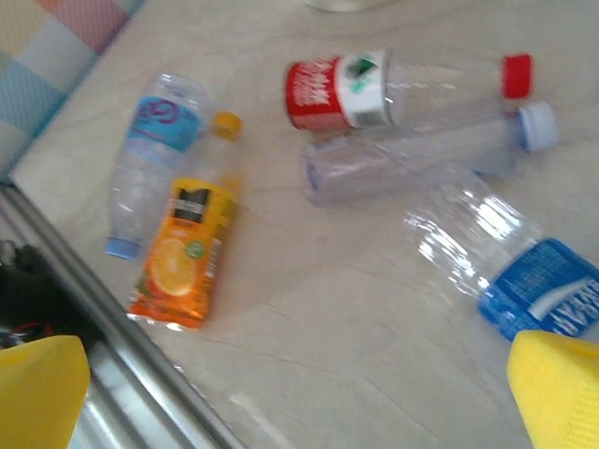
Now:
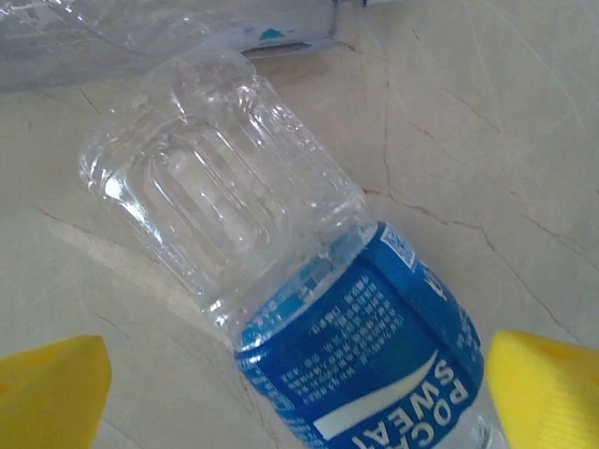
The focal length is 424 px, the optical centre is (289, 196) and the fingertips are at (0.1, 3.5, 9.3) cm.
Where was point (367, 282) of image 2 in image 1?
[550, 247]
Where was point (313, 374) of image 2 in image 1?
[526, 282]
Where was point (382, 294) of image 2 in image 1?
[557, 252]
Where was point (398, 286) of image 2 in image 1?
[564, 251]
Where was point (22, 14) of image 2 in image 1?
[380, 163]
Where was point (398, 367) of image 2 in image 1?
[569, 278]
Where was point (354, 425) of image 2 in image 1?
[550, 306]
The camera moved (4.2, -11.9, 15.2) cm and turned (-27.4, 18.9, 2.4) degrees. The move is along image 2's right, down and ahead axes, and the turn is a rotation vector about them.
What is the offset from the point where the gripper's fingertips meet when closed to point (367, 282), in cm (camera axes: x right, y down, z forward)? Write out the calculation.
Same point in image 1: (550, 247)
Lens distortion: small
With the camera's turn undone = (550, 247) rotated by (27.4, -18.9, -2.4) degrees = (390, 35)
Shift in y = 35 - 282 = -247 px
Pixels from centre = 35 - 196 = -161 px
Depth = (focal length * move down - pixels from centre * move ahead) / shift = (424 * (-11.9) - (-161) * 15.2) / (-247) = (-5045.6 - (-2447.2)) / (-247) = -2598.4 / (-247) = 10.5 cm
Right of the camera = (x - centre x) * depth / focal length = (367 - 289) * 10.5 / 424 = 1.9 cm
Down from the camera = (y - centre y) * depth / focal length = (282 - 196) * 10.5 / 424 = 2.1 cm
From the fingertips = (right, down, depth) - fingertips = (1.9, 2.1, 10.5) - (0.1, 3.5, 9.3) = (1.8, -1.4, 1.2) cm
Between the fingers? no
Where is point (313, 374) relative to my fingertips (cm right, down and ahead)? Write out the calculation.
Same point in image 1: (526, 282)
Lens distortion: small
With the camera's turn undone = (526, 282) rotated by (27.4, -18.9, -2.4) degrees = (366, 69)
Shift in y = 69 - 374 = -305 px
Pixels from centre = 69 - 196 = -127 px
Depth = (focal length * move down - pixels from centre * move ahead) / shift = (424 * (-11.9) - (-127) * 15.2) / (-305) = (-5045.6 - (-1930.4)) / (-305) = -3115.2 / (-305) = 10.2 cm
Right of the camera = (x - centre x) * depth / focal length = (313 - 289) * 10.2 / 424 = 0.6 cm
Down from the camera = (y - centre y) * depth / focal length = (374 - 196) * 10.2 / 424 = 4.3 cm
From the fingertips = (right, down, depth) - fingertips = (0.6, 4.3, 10.2) - (0.1, 3.5, 9.3) = (0.5, 0.8, 0.9) cm
Between the fingers? maybe
